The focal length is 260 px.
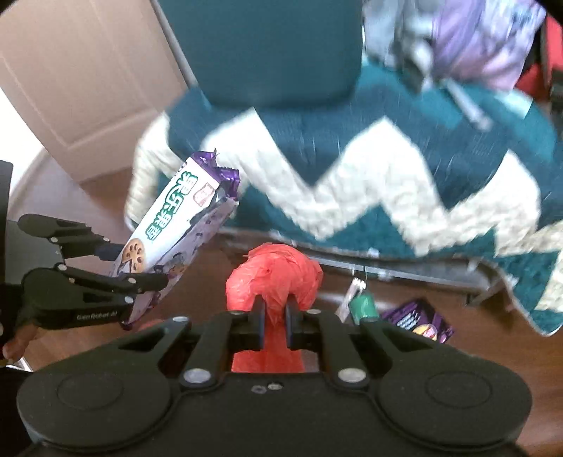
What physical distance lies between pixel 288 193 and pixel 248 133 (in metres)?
0.078

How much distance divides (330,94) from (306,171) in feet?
0.292

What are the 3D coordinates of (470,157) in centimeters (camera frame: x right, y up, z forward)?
(18.4, 7.8, 19.3)

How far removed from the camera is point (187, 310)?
0.589 meters

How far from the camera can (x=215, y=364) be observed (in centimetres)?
6.1

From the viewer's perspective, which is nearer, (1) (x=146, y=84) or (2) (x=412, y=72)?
(2) (x=412, y=72)

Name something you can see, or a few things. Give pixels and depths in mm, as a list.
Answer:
- zigzag blanket [369,168]: 227 mm

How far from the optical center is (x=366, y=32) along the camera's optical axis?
0.310 meters

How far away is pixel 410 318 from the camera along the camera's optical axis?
1.437 feet

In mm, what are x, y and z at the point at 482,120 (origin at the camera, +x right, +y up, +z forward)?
(240, 139, 214)

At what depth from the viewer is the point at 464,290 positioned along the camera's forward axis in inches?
16.41

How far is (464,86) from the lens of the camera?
0.250 metres

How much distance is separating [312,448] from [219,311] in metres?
0.577

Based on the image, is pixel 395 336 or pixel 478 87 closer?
pixel 395 336

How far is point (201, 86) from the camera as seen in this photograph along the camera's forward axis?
0.908 feet

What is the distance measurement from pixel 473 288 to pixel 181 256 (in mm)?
504

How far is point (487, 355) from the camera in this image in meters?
0.400

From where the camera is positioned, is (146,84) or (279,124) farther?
(146,84)
